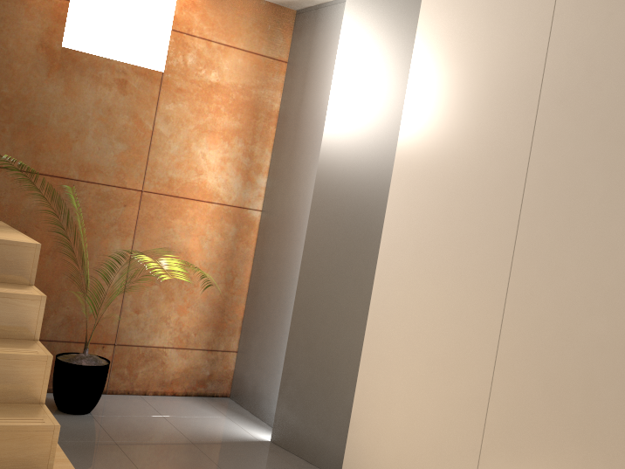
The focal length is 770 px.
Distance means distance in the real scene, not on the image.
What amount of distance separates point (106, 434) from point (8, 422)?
1.30 metres

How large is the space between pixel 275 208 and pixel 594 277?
2586mm

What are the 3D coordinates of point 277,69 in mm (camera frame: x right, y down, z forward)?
(-227, -1058, 4917)

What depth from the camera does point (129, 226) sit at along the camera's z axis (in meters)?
4.54

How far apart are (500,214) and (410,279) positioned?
1.82 feet

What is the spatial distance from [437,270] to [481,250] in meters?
0.25

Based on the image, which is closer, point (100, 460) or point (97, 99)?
point (100, 460)

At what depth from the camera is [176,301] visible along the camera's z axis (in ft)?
15.6

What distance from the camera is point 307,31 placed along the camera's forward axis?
4.77 metres

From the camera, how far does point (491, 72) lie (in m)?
3.03

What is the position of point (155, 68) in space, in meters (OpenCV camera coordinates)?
(-0.95, -1.01, 4.66)

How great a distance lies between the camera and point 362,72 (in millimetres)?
4021

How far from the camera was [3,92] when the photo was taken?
161 inches

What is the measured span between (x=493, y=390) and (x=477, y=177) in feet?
2.65

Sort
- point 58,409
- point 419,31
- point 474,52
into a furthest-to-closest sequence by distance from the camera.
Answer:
point 58,409 → point 419,31 → point 474,52

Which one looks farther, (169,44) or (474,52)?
(169,44)

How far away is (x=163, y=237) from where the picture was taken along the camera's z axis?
4653mm

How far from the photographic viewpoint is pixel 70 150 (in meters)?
4.31

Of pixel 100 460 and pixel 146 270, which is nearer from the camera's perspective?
pixel 100 460

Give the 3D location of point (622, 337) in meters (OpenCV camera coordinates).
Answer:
(0.95, 0.32, 2.40)

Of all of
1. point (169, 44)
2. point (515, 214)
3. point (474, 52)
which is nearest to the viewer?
point (515, 214)

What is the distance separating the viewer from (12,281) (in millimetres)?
3273

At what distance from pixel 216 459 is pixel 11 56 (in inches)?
93.0
